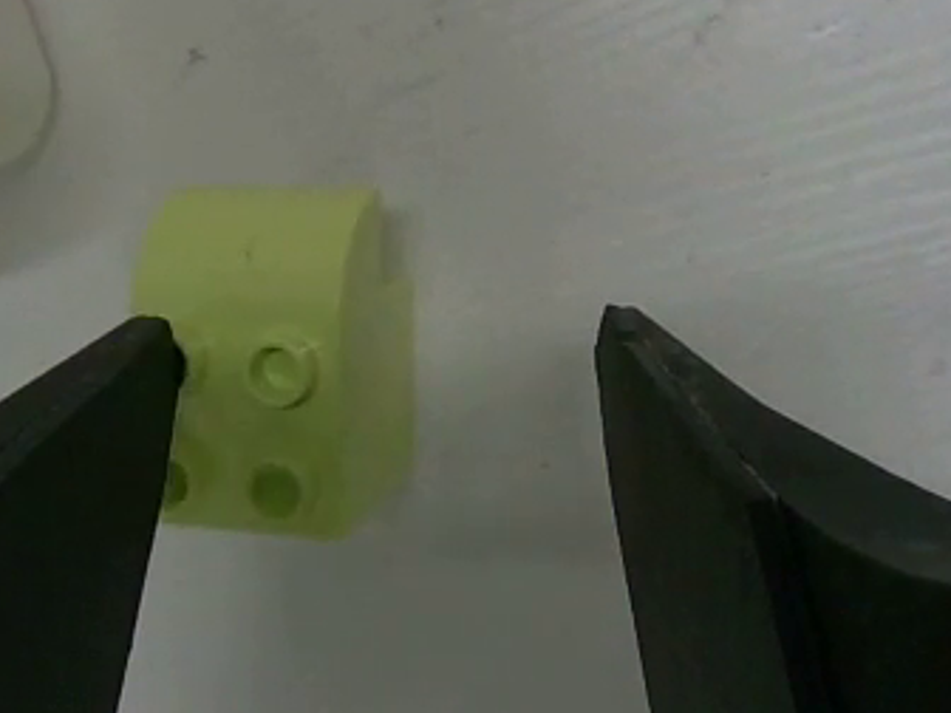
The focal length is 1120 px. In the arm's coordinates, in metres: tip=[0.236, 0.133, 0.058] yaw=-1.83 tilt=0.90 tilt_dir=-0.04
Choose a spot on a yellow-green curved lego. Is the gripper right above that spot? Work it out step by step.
Yellow-green curved lego: at (278, 295)
Spot straight below the gripper: (385, 336)
Error right in the picture: about -0.012 m
Error up in the picture: about 0.006 m
Picture right, in the arm's axes = (cos(yaw), sin(yaw)) = (cos(-1.83), sin(-1.83)) = (-0.256, -0.967)
Picture up, in the arm's axes = (-sin(yaw), cos(yaw)) = (0.967, -0.256)
Move = error right * picture right + error up * picture up = -0.012 * (-0.256, -0.967) + 0.006 * (0.967, -0.256) = (0.009, 0.010) m
Target = tip + move = (0.236, 0.133) + (0.009, 0.010) = (0.245, 0.143) m
Length of the move = sqrt(0.009^2 + 0.010^2) = 0.013 m
Lined up (within 0.02 m)? 0.013 < 0.02, so yes
